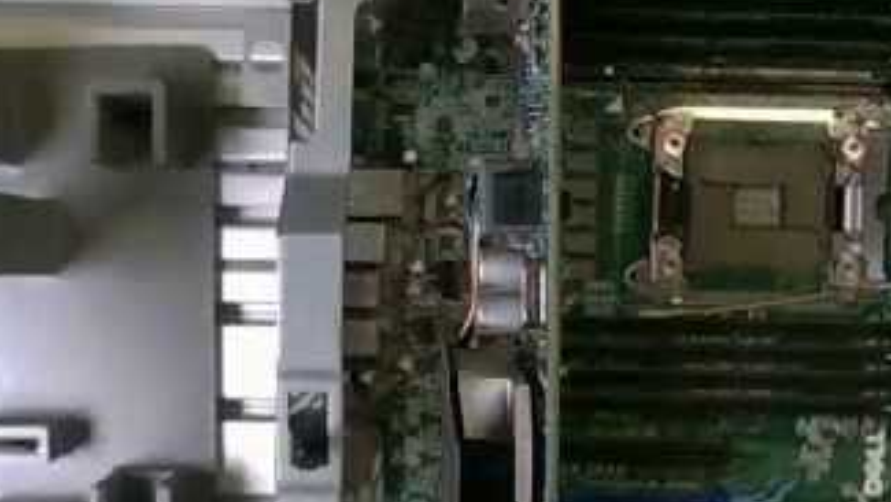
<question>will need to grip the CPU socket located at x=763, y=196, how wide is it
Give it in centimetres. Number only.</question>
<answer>8.3</answer>
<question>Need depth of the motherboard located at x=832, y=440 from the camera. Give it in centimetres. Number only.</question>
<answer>42.1</answer>
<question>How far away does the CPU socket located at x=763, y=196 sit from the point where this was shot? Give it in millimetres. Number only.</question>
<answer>417</answer>
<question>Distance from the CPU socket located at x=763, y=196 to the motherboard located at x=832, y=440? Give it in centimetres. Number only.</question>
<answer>9.9</answer>
